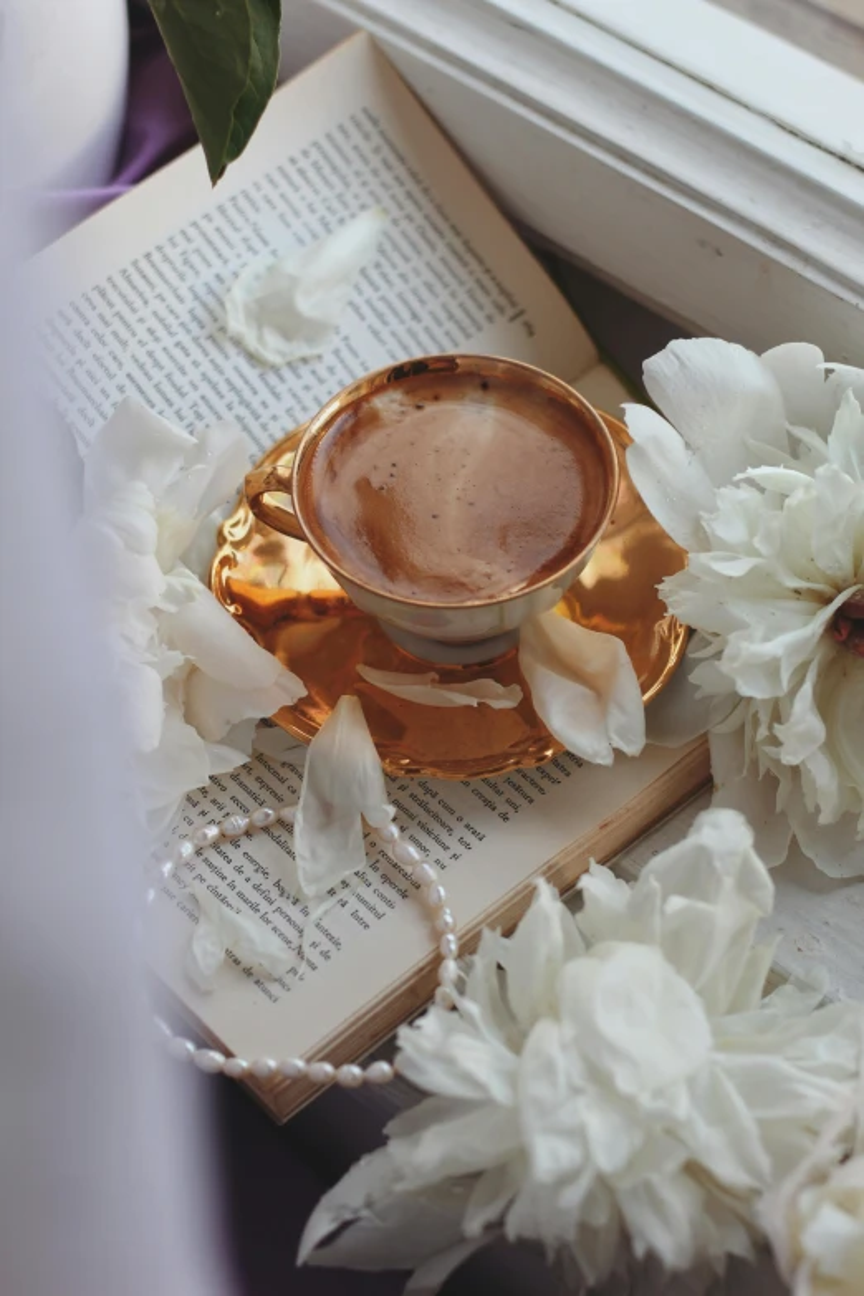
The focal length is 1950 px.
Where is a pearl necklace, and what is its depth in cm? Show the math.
Pixel: (302, 1065)
Edges: (239, 1078), (391, 823)
Size in pixels = √((391 − 239)² + (1078 − 823)²) = 297 px
Actual size ≈ 7.8 cm
Distance = focal length × actual size ÷ size in pixels = 1950 × 7.8 ÷ 297 = 51.2 cm
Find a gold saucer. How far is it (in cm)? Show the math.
Pixel: (353, 636)
Edges: (257, 639), (684, 633)
Size in pixels = √((684 − 257)² + (639 − 633)²) = 427 px
Actual size ≈ 12.4 cm
Distance = focal length × actual size ÷ size in pixels = 1950 × 12.4 ÷ 427 = 56.6 cm
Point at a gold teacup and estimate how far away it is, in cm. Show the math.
Pixel: (421, 613)
Edges: (262, 520), (613, 500)
Size in pixels = √((613 − 262)² + (520 − 500)²) = 352 px
Actual size ≈ 9.7 cm
Distance = focal length × actual size ÷ size in pixels = 1950 × 9.7 ÷ 352 = 53.7 cm
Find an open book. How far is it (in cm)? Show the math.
Pixel: (202, 376)
Edges: (285, 86), (393, 1022)
Size in pixels = √((393 − 285)² + (1022 − 86)²) = 942 px
Actual size ≈ 28.8 cm
Distance = focal length × actual size ÷ size in pixels = 1950 × 28.8 ÷ 942 = 59.6 cm
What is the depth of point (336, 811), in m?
0.527
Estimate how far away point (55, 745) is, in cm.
33.3
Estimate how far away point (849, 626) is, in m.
0.502
